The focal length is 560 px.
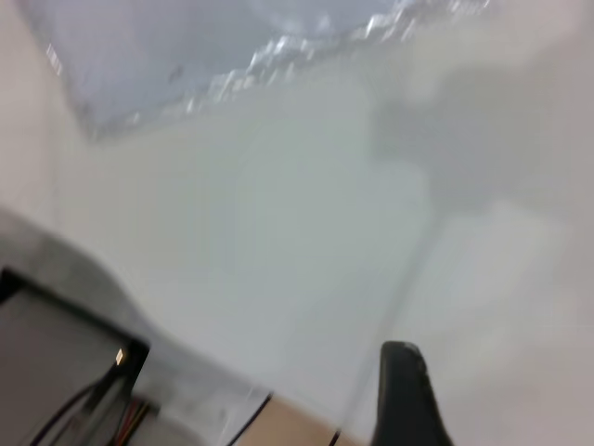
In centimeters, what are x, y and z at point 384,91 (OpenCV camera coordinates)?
(3.6, -5.3, 21.9)

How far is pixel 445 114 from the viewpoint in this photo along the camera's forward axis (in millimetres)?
217

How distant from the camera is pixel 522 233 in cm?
23.3

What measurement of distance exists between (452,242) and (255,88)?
105 mm

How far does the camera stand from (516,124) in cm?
21.3

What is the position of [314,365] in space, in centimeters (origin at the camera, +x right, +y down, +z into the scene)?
(1.1, 7.1, 29.2)

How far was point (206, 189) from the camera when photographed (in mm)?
258

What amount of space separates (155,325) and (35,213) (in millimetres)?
84

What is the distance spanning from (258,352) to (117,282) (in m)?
0.082

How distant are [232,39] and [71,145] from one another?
9.6 cm

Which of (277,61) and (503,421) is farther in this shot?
(503,421)

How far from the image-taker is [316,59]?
21.9 centimetres

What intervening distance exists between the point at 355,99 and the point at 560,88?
0.074 metres

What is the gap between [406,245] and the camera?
0.248 meters

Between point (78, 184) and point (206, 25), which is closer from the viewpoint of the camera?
point (206, 25)

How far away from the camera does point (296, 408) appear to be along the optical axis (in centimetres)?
30.7

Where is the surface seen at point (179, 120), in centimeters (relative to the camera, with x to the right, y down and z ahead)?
(-4.9, -4.6, 24.5)

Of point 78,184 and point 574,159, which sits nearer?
point 574,159

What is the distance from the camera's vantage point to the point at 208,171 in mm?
253

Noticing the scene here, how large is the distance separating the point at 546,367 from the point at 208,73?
7.82 inches

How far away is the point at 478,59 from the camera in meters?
0.205
